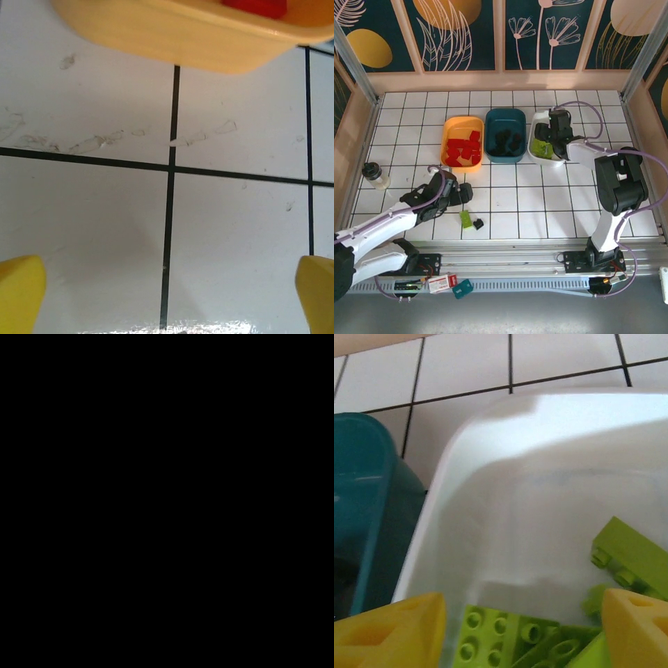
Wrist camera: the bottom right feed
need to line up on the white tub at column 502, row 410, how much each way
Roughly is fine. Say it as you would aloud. One centimetre to the left, five centimetres up
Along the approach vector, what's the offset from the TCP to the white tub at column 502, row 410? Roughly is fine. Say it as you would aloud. Nine centimetres
